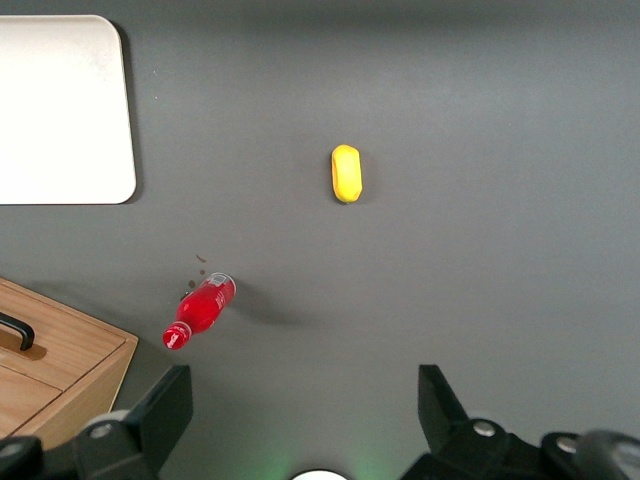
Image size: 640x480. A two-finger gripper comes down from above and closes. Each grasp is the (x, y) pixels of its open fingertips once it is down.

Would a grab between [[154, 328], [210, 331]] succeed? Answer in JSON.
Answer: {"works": true}

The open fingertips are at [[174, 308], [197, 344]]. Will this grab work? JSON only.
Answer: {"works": true}

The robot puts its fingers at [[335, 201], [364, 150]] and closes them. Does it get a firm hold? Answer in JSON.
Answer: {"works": true}

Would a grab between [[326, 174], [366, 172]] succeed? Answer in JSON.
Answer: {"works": true}

